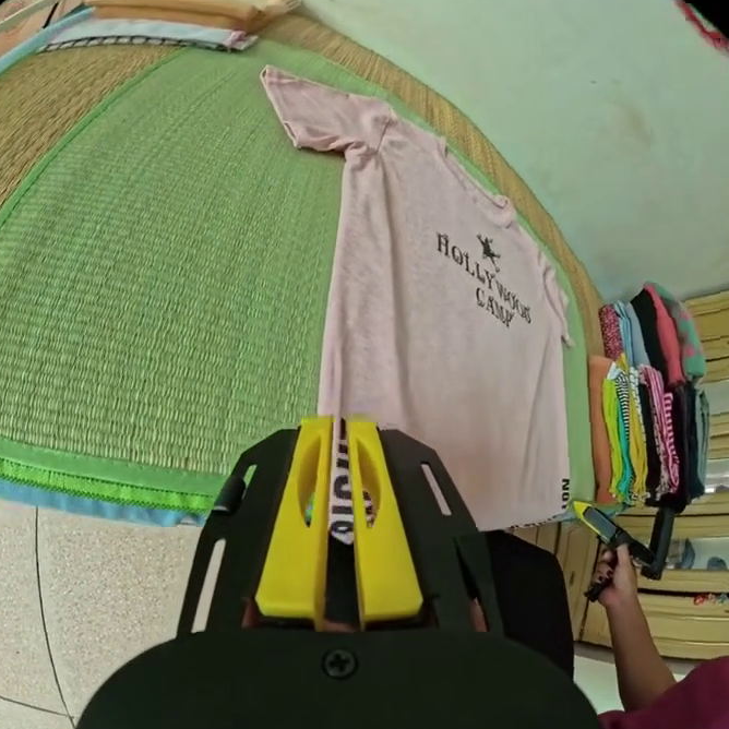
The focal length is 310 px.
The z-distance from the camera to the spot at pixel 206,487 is 223 millimetres.
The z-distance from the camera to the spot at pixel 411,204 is 494 millimetres.
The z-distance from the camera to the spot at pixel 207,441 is 235 millimetres.
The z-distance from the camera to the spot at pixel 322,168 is 400 millimetres.
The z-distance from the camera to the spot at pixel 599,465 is 824 millimetres.
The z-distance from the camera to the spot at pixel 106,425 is 188 millimetres.
